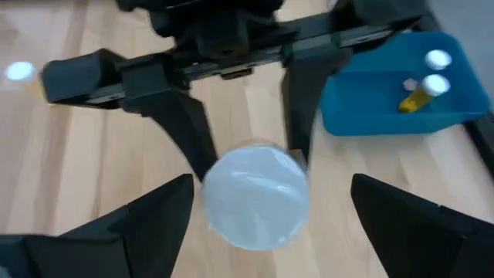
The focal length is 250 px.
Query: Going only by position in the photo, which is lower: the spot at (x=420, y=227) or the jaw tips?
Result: The spot at (x=420, y=227)
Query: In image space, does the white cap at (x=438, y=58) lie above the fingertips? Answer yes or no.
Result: Yes
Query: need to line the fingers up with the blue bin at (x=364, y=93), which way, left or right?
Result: Right!
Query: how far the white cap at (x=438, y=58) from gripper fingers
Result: approx 13in
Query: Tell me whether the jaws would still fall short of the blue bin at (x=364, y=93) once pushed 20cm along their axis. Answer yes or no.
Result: Yes
